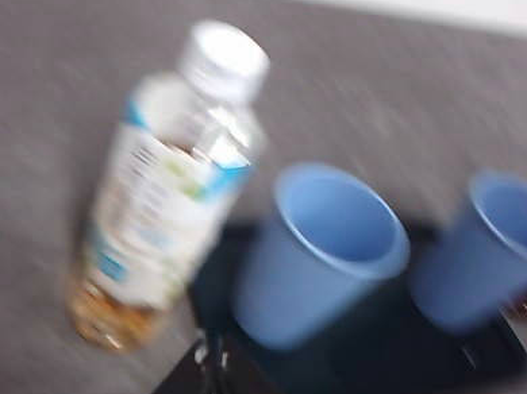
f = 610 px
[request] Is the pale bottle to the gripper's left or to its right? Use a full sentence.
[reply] To grasp the pale bottle, the jaws have to slide left.
